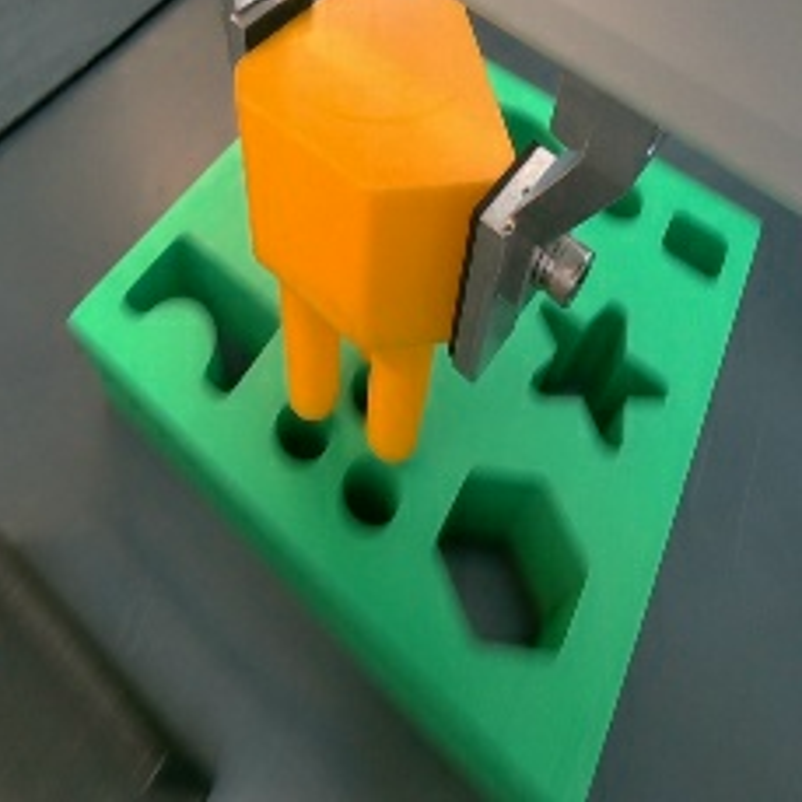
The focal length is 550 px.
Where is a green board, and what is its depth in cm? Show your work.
Location: (565, 471)
Edge pixels: (73, 327), (672, 510)
Size in pixels = √((672 − 73)² + (510 − 327)²) = 626 px
Actual size ≈ 24.3 cm
Depth = focal length × actual size / size in pixels = 550 × 24.3 / 626 = 21.3 cm
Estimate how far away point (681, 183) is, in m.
0.275
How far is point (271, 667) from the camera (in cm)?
22.2
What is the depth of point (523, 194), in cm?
10.4
